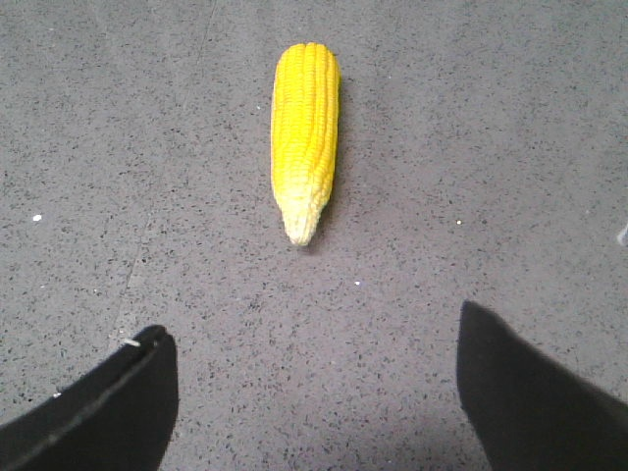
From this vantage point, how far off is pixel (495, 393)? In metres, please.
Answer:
0.098 metres.
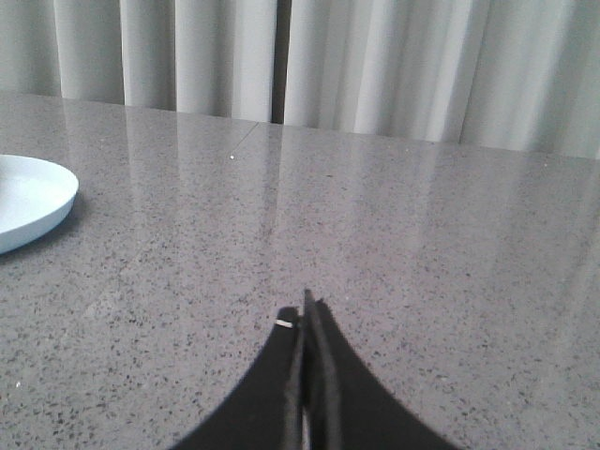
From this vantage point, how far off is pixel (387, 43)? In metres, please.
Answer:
0.665 metres.
